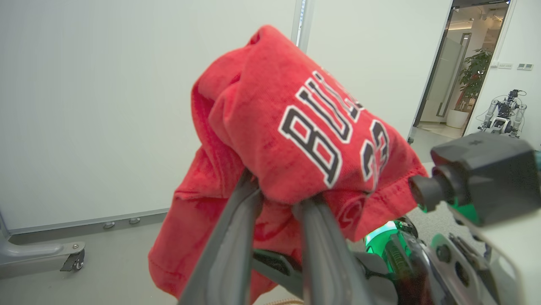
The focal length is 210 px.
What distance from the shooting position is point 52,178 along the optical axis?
608 mm

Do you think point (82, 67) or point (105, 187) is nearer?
point (82, 67)

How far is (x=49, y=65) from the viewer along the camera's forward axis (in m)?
0.520

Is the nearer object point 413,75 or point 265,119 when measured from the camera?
point 265,119

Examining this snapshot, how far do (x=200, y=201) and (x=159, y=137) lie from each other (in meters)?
0.712

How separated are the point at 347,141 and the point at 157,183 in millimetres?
844

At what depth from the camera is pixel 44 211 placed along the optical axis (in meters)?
0.625

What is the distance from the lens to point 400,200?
115 mm

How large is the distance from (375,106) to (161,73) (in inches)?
41.94

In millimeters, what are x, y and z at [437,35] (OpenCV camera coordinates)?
(988, -656, 1186)

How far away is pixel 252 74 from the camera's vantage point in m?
0.067

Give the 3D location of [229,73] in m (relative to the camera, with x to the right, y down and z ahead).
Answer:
(-0.017, -0.030, 0.085)

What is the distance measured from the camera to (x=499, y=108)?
2872mm

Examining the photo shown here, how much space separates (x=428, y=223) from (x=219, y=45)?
792mm

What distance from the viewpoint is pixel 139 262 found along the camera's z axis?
66.7 centimetres

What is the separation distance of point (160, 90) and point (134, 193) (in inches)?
15.33

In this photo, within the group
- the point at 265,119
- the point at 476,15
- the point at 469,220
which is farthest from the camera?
the point at 476,15

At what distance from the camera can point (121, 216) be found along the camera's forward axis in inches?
29.53

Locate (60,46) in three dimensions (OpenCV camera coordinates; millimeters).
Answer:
(-565, -266, 517)

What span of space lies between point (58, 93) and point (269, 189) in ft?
2.573

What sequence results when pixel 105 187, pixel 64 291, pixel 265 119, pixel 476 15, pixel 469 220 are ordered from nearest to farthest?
pixel 265 119
pixel 469 220
pixel 64 291
pixel 105 187
pixel 476 15

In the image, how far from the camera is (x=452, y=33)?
3.751 metres

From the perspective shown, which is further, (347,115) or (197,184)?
(197,184)
